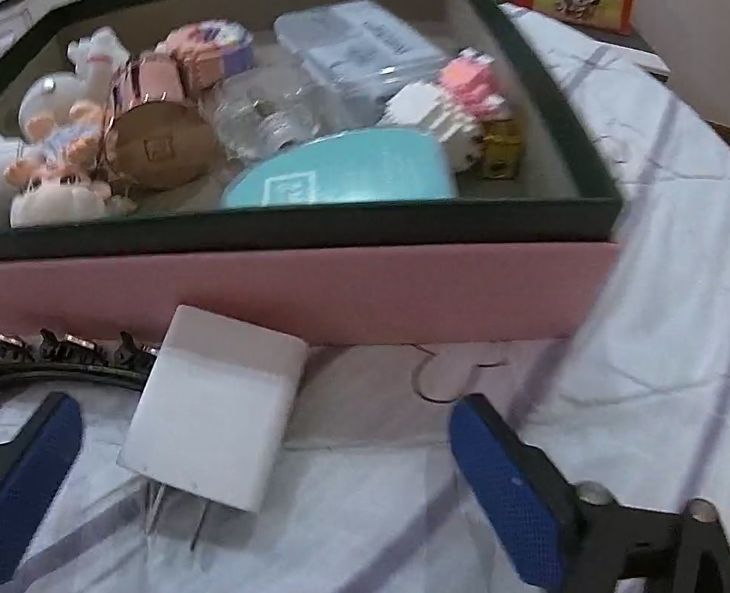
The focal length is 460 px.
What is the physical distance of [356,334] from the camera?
137 mm

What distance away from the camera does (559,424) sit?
128mm

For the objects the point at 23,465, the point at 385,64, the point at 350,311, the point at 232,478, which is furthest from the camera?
the point at 385,64

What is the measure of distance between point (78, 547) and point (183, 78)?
185 millimetres

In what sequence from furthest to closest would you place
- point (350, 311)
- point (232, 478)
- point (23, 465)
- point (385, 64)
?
1. point (385, 64)
2. point (350, 311)
3. point (232, 478)
4. point (23, 465)

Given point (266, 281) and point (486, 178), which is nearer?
point (266, 281)

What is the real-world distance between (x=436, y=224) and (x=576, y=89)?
0.612ft

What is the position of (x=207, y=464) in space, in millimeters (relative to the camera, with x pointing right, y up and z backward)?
(-37, -42, -103)

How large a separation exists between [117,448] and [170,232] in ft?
0.237

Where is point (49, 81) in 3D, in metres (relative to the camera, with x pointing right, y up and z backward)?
(-0.148, 0.105, -0.166)

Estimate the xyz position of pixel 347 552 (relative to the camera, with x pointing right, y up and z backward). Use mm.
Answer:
(-1, -68, -110)

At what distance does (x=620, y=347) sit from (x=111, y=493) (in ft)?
0.552

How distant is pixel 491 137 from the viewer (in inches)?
6.45

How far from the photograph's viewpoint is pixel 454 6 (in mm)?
233

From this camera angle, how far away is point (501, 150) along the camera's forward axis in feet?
0.547

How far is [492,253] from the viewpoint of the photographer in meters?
0.109

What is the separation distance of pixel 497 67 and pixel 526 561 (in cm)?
18.1

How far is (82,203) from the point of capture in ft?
0.459

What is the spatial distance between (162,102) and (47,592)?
177mm

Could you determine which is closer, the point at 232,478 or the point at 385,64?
the point at 232,478

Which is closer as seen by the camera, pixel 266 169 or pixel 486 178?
pixel 266 169

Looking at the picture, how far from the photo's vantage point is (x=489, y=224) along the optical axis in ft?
0.337

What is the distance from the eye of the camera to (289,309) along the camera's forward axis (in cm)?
12.6
